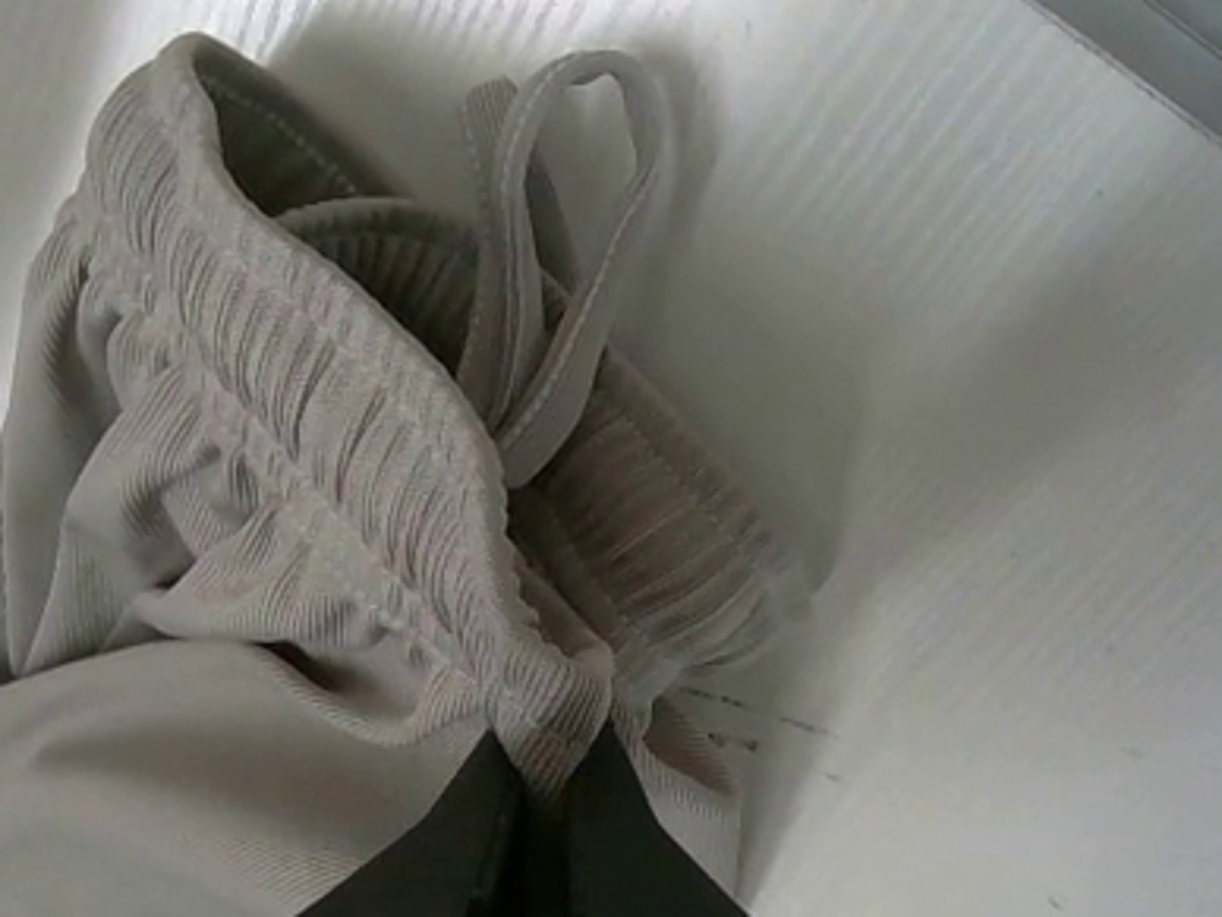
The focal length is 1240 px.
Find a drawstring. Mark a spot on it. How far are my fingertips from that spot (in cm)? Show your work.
Where the fingertips would meet: pixel (556, 733), depth ≈ 14.9 cm
Drawstring: pixel (527, 379), depth ≈ 20.0 cm
Forward = object depth − fingertip depth = 20.0 − 14.9 = 5.1 cm
Right of the fingertips ≈ -0.7 cm
Down from the fingertips ≈ -5.1 cm
Distance = √(forward² + right² + down²) = √(5.1² + (-0.7)² + (-5.1)²) = 7.2 cm
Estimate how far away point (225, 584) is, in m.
0.200
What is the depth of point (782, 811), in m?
0.270
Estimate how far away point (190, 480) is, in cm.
19.9
